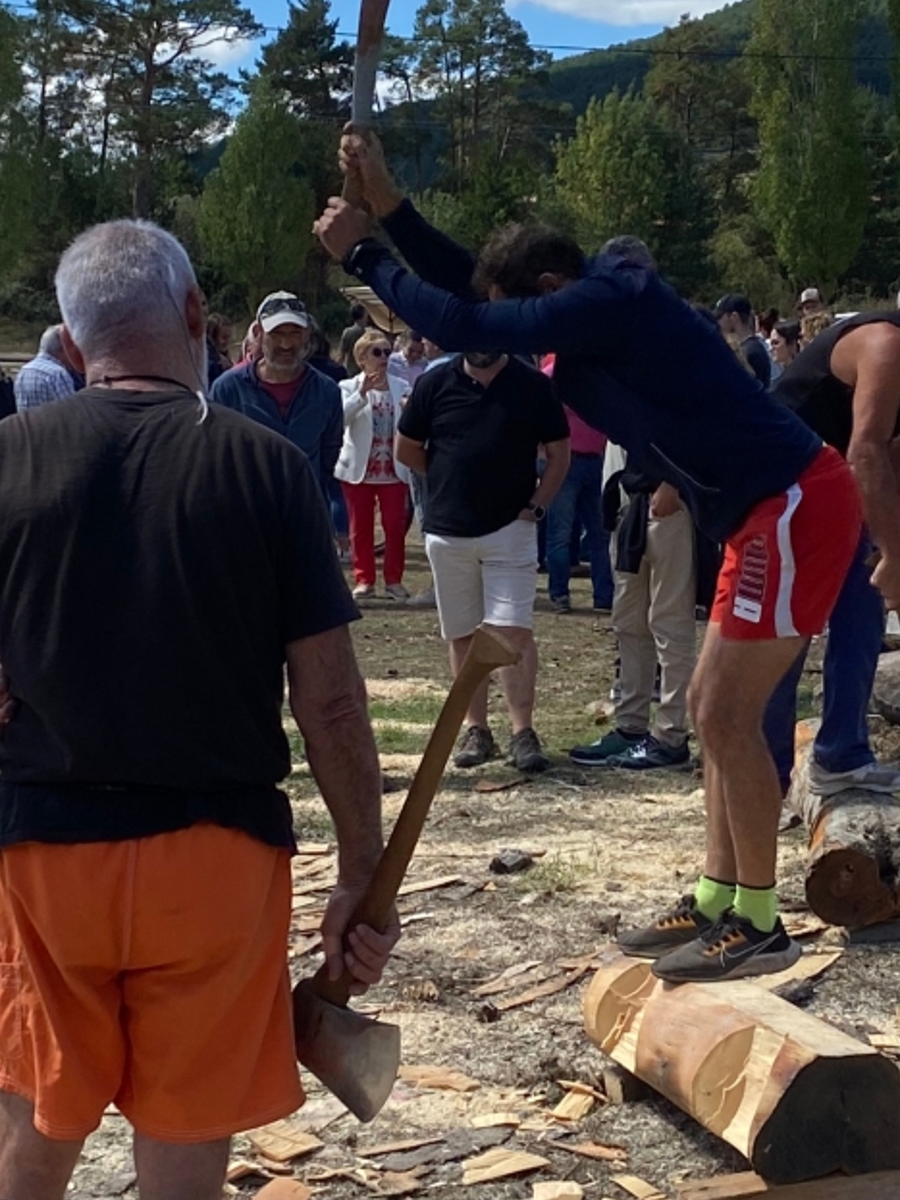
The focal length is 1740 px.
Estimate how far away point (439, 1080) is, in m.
4.957
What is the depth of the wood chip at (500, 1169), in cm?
441.6
